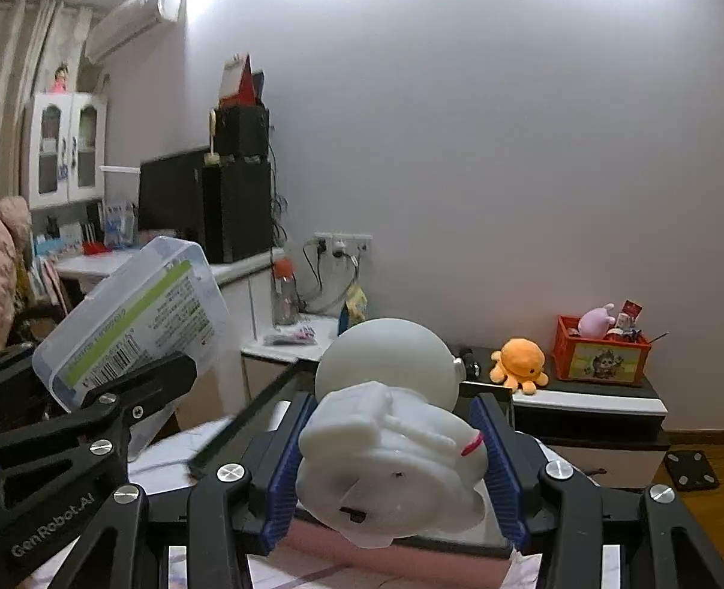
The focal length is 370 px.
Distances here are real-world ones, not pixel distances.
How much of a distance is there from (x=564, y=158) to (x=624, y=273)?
0.476 meters

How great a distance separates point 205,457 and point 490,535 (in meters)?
0.254

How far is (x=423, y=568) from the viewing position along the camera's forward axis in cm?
21.6

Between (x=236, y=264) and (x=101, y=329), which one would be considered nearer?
(x=101, y=329)

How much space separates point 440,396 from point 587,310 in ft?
4.466

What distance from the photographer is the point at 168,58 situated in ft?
5.042

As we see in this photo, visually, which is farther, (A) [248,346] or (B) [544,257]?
(A) [248,346]

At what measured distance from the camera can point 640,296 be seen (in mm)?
1106

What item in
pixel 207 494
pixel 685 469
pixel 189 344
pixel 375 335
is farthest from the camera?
pixel 685 469

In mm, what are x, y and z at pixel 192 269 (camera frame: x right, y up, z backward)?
(-73, 11, -146)

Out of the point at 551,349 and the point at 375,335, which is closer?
the point at 375,335

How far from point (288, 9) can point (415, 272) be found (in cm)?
131.2

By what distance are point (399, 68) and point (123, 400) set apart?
141.7cm

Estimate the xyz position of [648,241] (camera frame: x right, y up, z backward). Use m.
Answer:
(1.043, 0.208, -1.049)

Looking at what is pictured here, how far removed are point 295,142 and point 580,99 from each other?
1111mm

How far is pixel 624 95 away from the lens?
3.080 ft

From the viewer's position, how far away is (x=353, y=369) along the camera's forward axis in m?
0.103

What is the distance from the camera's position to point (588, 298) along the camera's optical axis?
118.6 centimetres

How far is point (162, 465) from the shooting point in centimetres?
33.9

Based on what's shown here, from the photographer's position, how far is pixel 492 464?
81mm

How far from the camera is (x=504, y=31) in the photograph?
1.027 metres

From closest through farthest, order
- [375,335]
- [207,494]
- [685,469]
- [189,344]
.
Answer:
[207,494] < [375,335] < [189,344] < [685,469]

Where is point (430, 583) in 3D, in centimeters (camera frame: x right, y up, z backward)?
(4.8, -22.3, -21.8)
